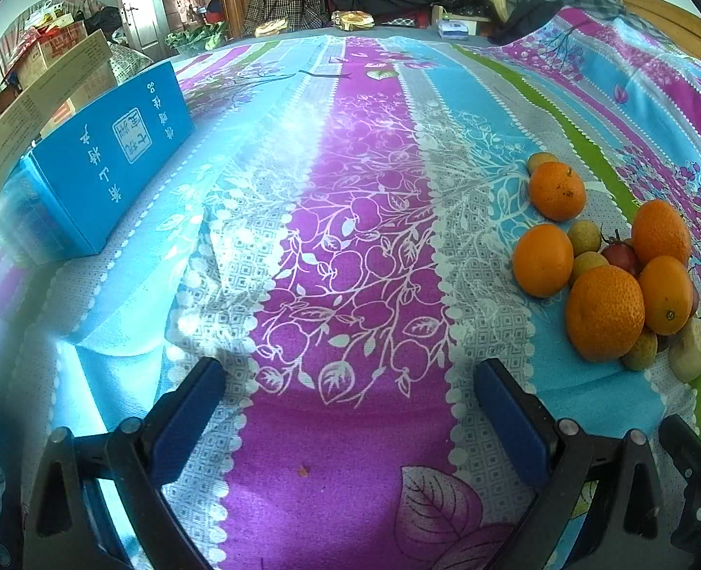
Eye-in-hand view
range offset point (260,184) behind point (379,390) (mm):
68
point (327,216) ↔ point (260,184) distance (mm):
51
depth separation point (327,216) to point (339,163) (mm):
32
Distance (point (138,146), point (339,163)) (mm):
155
point (138,146) depth value (mm):
163
depth of point (261,287) (mm):
123
Distance (point (261,287), point (379,390)) (mm):
65
